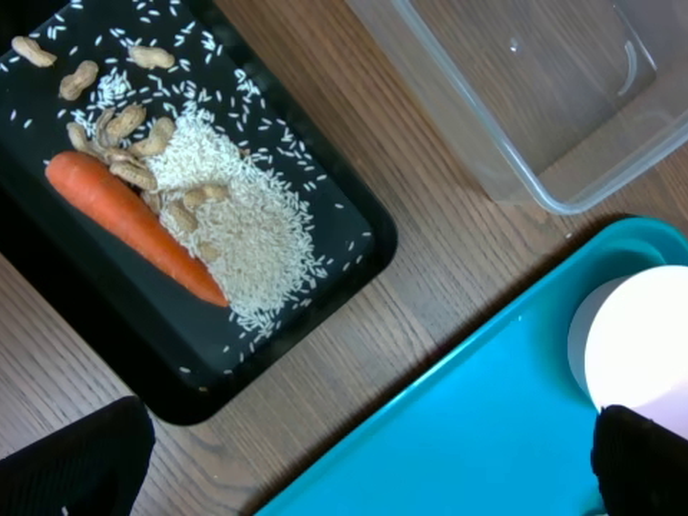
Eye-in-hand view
Is the carrot seen at <93, 191> less than 0.1 metres from the gripper's fingertips? (Y/N)
Answer:
N
Q: lateral offset of the cup seen at <661, 337> from the end effector's fingertips. In m, please.
Answer:
right: 0.207
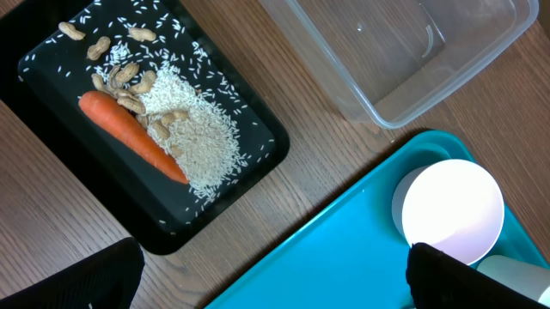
Is the black tray seen at <96, 160> less than 0.63 metres from the gripper's fingertips? (Y/N)
Answer:
Y
Q: lateral offset of the carrot seen at <106, 112> from the end effector's fingertips. In m, please.
Answer:
left: 0.171
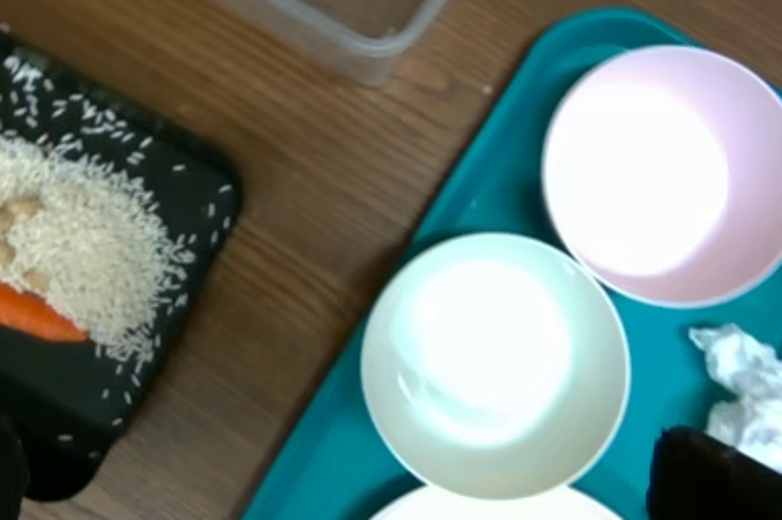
Is the teal tray seen at <334, 478> less than 0.1 metres from the gripper's fingertips? (Y/N)
Answer:
N
Q: lateral offset of the bowl seen at <492, 356> from the end effector's fingertips. In m, please.
Answer:
right: 0.076
